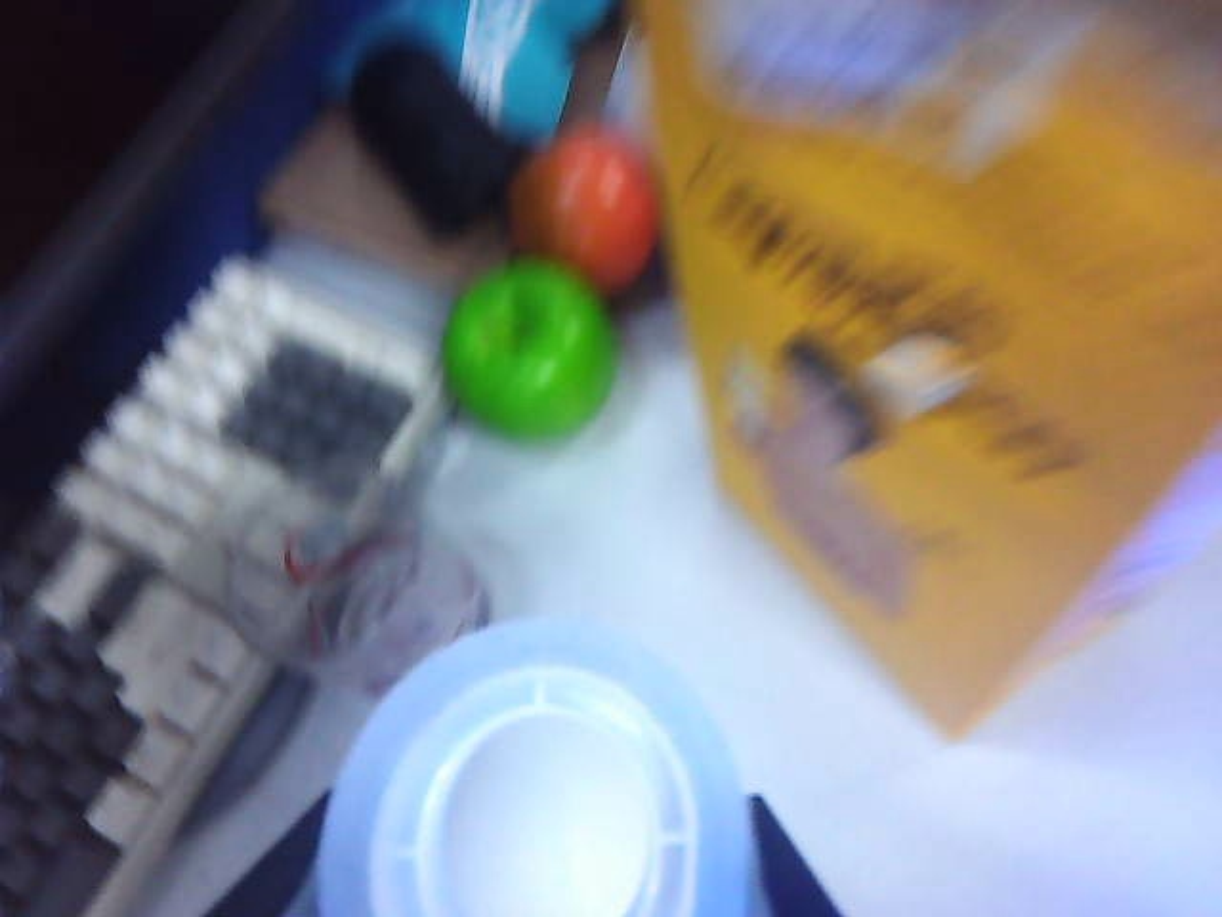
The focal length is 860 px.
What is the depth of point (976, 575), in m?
0.215
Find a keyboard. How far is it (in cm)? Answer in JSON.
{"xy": [134, 679], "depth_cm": 37.0}
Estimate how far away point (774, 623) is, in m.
0.372
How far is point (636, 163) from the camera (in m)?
0.406
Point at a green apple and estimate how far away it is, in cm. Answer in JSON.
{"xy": [531, 354], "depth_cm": 37.8}
